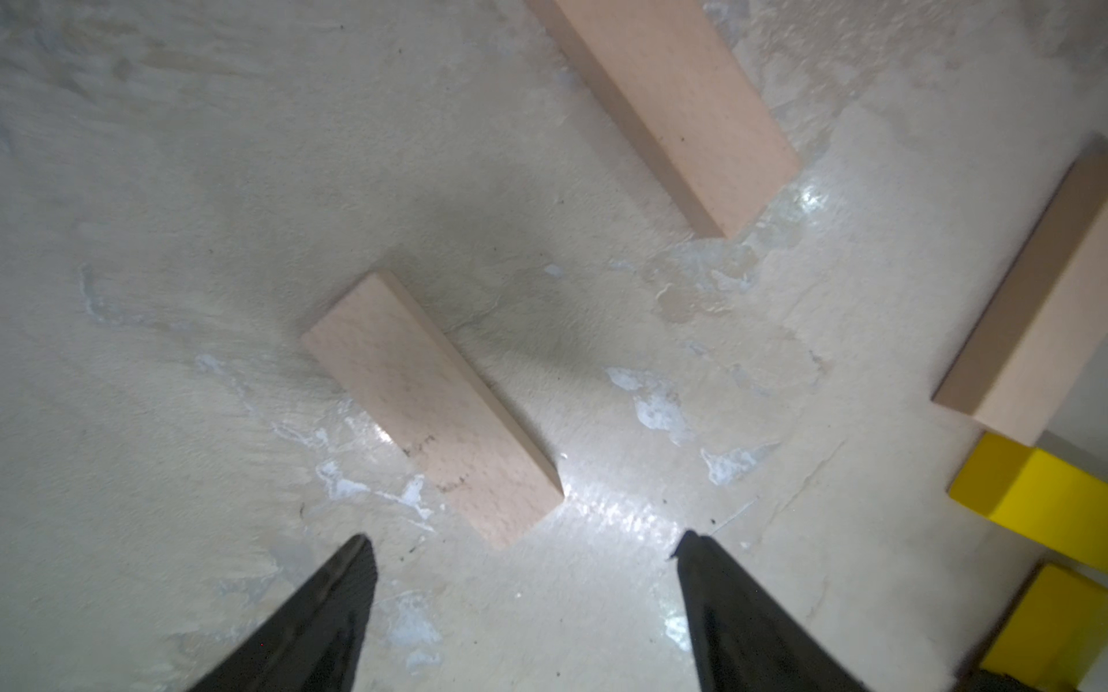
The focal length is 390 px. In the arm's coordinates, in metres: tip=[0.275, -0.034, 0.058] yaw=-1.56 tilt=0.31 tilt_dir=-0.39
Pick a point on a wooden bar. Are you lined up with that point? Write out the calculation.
Wooden bar: at (378, 344)
Where the gripper would land: (529, 486)
Error right in the picture ≈ -0.044 m
Error up in the picture ≈ 0.044 m
Picture right, in the arm's axes = (cos(yaw), sin(yaw)) = (cos(-1.56), sin(-1.56)) = (0.011, -1.000)
Picture up, in the arm's axes = (-sin(yaw), cos(yaw)) = (1.000, 0.011)
Move = error right × picture right + error up × picture up = -0.044 × (0.011, -1.000) + 0.044 × (1.000, 0.011) = (0.044, 0.044) m
Target = tip + move = (0.275, -0.034) + (0.044, 0.044) = (0.319, 0.010) m
Distance to move = √(0.044² + 0.044²) = 0.062 m
Lined up (within 0.02 m)? 0.062 ≥ 0.02, so no
